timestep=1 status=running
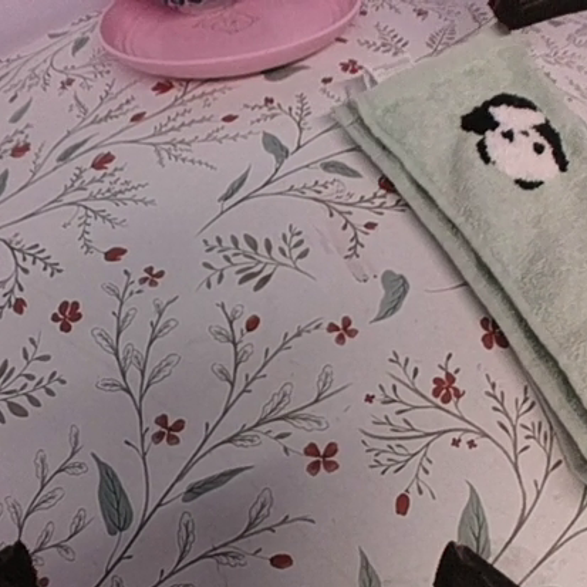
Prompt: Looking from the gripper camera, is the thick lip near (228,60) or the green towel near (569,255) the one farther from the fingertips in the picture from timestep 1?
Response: The thick lip

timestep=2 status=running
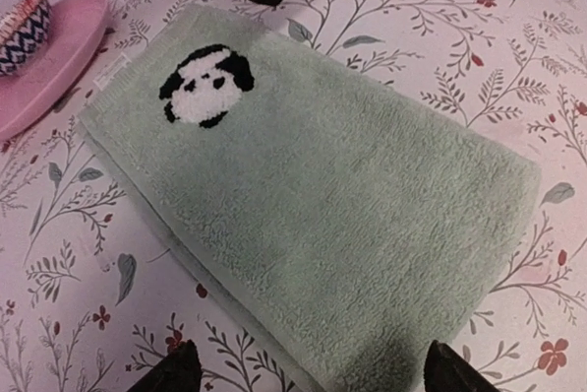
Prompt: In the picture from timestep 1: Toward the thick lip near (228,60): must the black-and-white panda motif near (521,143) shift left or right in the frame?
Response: Left

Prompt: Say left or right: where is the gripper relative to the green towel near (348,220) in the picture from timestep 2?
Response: Left

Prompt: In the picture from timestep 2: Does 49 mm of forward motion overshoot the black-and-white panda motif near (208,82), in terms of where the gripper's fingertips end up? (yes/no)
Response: No

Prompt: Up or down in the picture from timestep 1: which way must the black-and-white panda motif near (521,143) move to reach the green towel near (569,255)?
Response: Down

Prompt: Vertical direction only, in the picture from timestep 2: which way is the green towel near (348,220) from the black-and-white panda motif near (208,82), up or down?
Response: Down

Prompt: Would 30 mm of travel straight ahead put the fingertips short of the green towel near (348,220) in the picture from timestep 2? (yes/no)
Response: Yes

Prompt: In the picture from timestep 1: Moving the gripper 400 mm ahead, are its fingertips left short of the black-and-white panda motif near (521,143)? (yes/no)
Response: No

